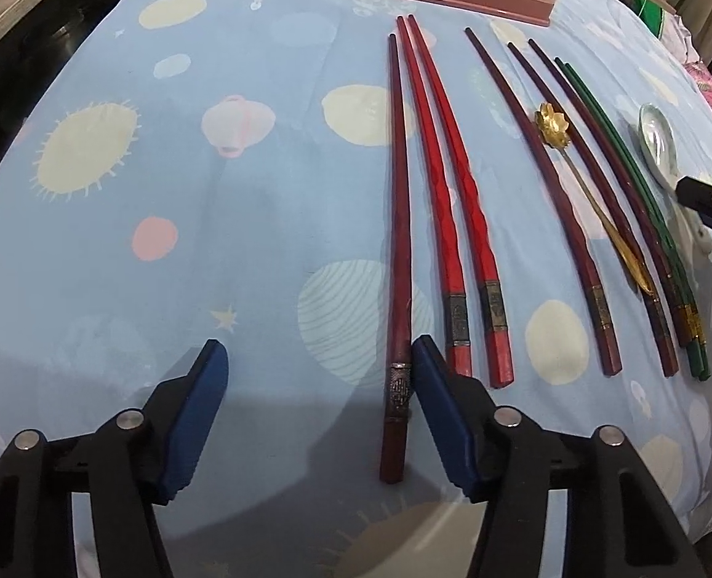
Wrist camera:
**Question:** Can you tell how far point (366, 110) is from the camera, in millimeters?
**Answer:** 170mm, roughly.

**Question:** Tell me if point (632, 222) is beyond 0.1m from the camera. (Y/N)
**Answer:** Y.

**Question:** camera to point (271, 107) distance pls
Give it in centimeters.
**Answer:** Close to 16.4cm.

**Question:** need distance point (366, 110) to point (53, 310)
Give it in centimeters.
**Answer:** Roughly 16.9cm.

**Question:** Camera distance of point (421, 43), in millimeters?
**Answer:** Roughly 199mm from the viewpoint.

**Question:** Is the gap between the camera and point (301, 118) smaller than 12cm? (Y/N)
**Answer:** N.

